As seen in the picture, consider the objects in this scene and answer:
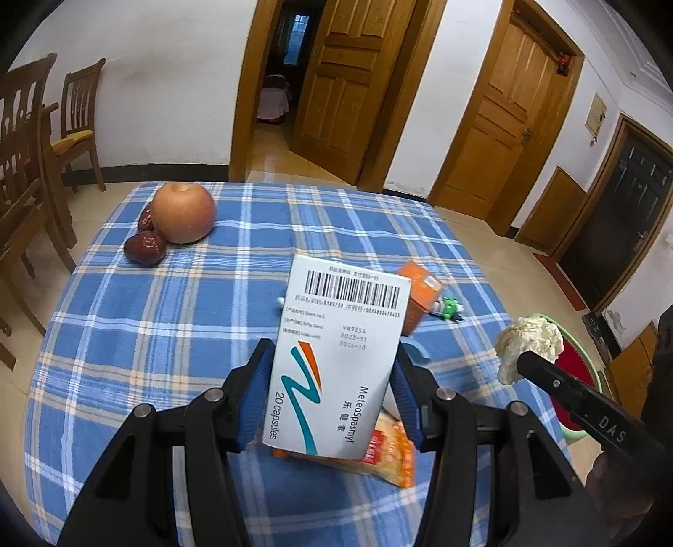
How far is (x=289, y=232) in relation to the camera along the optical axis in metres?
0.31

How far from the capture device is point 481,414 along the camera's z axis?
0.07 metres

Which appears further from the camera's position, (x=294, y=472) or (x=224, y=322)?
(x=224, y=322)

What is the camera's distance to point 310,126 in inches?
73.99

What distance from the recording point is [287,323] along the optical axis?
98 millimetres

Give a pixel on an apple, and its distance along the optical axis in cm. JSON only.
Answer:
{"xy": [183, 213], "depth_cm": 22.2}

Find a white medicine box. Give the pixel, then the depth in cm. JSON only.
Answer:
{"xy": [343, 354], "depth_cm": 9.8}

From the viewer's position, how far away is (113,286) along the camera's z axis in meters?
0.19

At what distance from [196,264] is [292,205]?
169 millimetres

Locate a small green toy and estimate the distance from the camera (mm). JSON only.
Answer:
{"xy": [450, 307], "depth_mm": 259}

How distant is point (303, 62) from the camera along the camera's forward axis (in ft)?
8.93

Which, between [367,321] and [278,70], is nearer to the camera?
[367,321]

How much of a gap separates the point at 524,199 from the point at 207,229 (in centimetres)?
240.5

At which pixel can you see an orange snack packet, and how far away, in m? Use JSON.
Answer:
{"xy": [379, 457], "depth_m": 0.135}

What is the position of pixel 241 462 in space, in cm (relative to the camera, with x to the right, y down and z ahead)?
(-6.0, 12.0, 12.9)

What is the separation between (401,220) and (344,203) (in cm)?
9.5

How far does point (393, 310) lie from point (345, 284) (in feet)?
0.07

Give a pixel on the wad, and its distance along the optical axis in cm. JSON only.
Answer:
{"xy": [528, 341], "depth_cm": 14.1}

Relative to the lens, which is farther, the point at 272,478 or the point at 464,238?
the point at 464,238

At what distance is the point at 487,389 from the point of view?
21.0cm

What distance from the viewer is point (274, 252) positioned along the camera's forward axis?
0.912 ft

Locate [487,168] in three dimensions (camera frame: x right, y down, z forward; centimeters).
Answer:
(128.7, -91.8, 175.2)

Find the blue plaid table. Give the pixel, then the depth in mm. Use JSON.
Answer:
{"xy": [168, 320], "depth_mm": 187}
